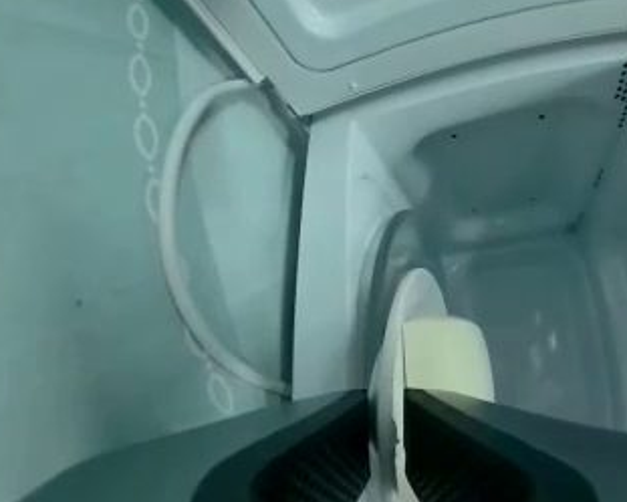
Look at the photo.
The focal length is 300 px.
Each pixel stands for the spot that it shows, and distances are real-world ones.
The straight-line distance between the spot at pixel (361,365) and the spot at pixel (218,418) is 7 centimetres.
The spot at pixel (361,365) lies at roughly 13 centimetres from the camera.
The spot at pixel (180,275) lies at a distance from the spot at pixel (234,273) of about 3 centimetres.
Between the spot at pixel (180,275) and the spot at pixel (234,273), the one more in the foreground is the spot at pixel (180,275).
